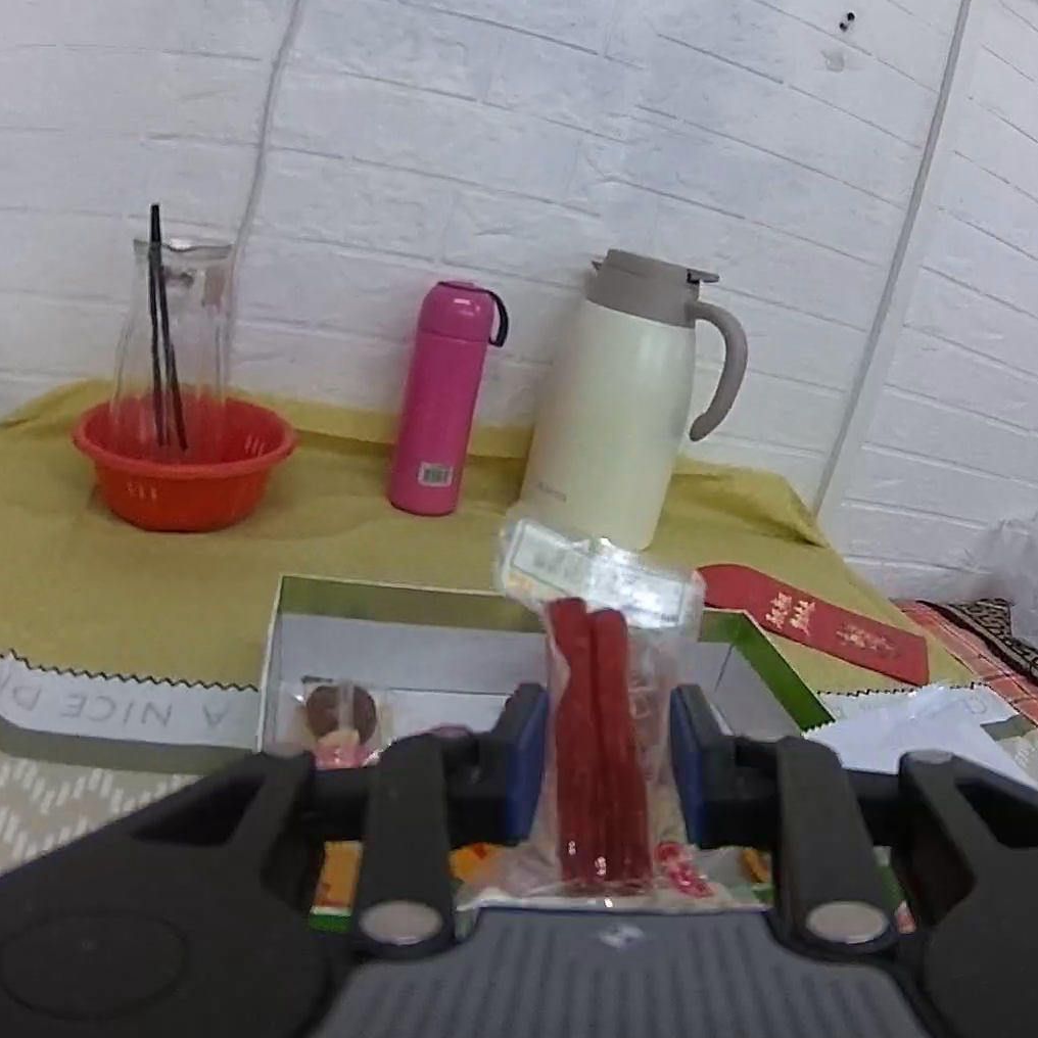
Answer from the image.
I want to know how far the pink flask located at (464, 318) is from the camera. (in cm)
59.9 centimetres, roughly.

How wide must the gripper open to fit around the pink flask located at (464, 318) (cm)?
Probably around 6.1 centimetres.

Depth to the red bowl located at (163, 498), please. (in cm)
Roughly 46.6 centimetres from the viewpoint.

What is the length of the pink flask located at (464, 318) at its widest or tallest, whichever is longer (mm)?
Estimated 202 millimetres.

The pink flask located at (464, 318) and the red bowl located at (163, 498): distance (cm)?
27.8 centimetres

